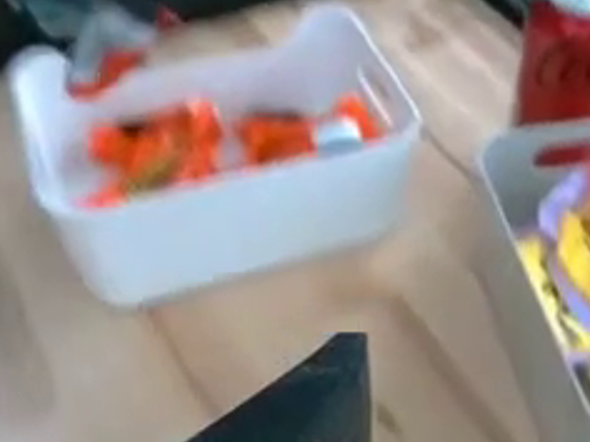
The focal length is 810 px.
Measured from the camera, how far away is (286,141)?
503mm

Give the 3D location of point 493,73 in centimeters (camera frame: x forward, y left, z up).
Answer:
(60.1, -14.9, 11.2)

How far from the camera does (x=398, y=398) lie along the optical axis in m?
0.410

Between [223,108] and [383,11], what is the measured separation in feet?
0.642

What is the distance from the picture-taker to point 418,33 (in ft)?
2.094

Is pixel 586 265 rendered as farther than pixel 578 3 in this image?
No

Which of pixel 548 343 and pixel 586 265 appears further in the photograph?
pixel 586 265

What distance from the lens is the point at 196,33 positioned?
0.645 m

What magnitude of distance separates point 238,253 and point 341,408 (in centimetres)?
36.8

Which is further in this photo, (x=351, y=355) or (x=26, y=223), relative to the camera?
(x=26, y=223)

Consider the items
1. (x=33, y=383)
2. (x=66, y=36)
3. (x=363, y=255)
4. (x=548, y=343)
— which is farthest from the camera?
(x=66, y=36)

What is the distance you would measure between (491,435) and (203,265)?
0.574 ft

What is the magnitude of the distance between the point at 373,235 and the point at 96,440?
0.600ft

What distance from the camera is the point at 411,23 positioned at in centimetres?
65.0

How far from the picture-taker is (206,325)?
0.451 meters

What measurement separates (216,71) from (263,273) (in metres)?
0.134

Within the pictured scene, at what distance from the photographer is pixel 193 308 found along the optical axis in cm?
45.9

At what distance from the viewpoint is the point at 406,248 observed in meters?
0.481

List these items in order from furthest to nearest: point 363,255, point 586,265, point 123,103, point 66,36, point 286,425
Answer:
point 66,36 > point 123,103 > point 363,255 > point 586,265 > point 286,425

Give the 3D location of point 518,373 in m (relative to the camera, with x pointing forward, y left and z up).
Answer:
(0.408, -0.115, -0.079)

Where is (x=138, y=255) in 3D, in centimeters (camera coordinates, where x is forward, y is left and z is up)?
(42.7, 7.4, -1.8)

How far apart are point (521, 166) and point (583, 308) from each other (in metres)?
0.092

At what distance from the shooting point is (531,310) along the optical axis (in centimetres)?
35.9
